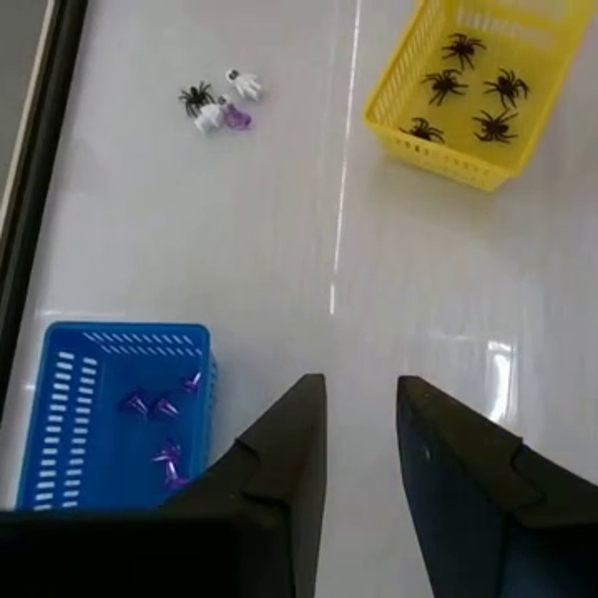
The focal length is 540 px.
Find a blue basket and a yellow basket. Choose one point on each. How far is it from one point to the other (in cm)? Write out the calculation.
Blue basket: pixel (88, 470), depth ≈ 37.3 cm
Yellow basket: pixel (529, 30), depth ≈ 40.1 cm
Gap in the image plane ≈ 45.3 cm
Depth gap = 40.1 − 37.3 = 2.8 cm
Straight-line distance = √(gap in the image plane² + depth gap²) = √(45.3² + 2.8²) = 45.4 cm
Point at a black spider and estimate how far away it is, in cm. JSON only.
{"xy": [462, 49], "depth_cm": 42.0}
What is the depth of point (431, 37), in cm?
41.2
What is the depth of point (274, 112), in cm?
43.6
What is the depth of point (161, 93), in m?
0.455
